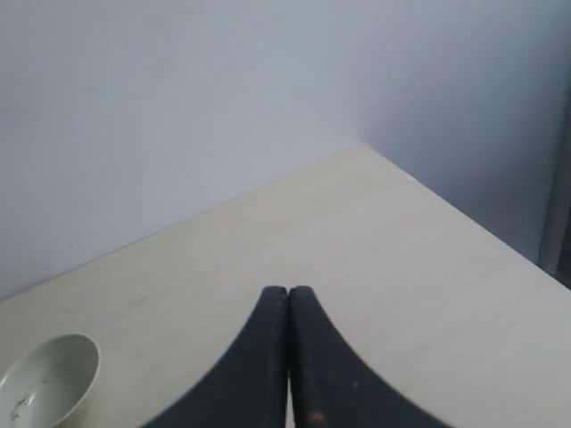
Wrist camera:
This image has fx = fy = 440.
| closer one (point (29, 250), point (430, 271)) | point (430, 271) |
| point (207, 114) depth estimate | 69.6 centimeters |
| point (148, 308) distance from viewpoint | 63.4 centimeters |
